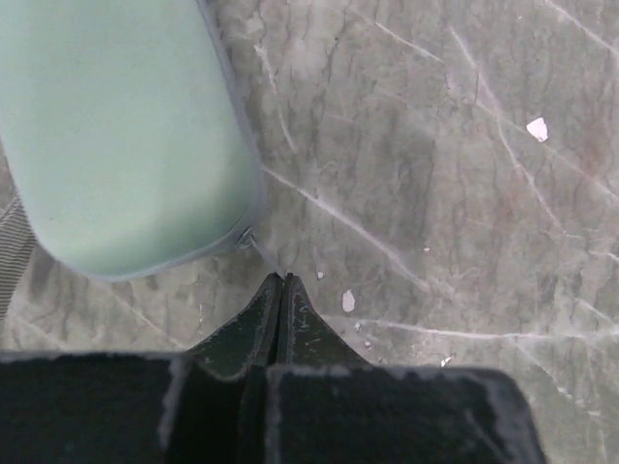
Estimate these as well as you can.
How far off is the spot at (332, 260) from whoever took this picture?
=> 168 mm.
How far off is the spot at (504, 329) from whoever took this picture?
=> 171 mm.
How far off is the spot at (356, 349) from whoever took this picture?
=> 167 mm.
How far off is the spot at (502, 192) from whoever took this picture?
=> 173 mm.
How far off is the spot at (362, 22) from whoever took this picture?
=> 172 mm.
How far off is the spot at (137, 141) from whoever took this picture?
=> 114 mm.
